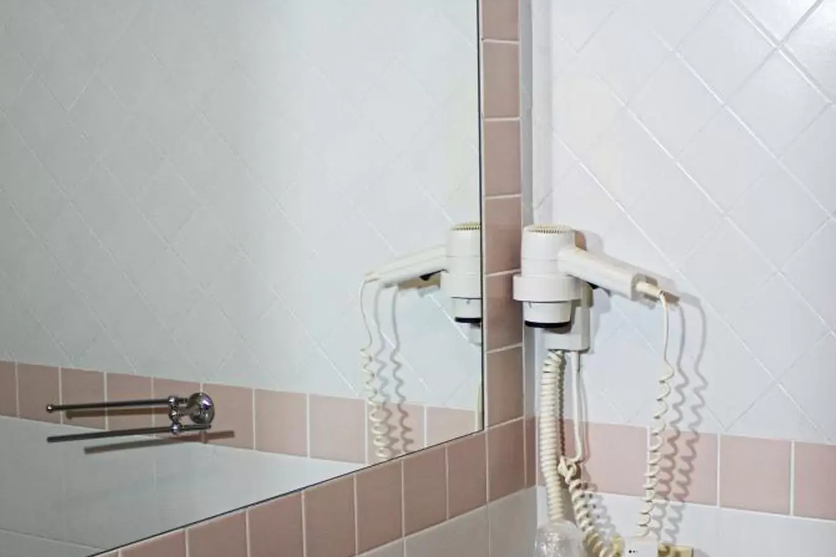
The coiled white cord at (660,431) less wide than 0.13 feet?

yep

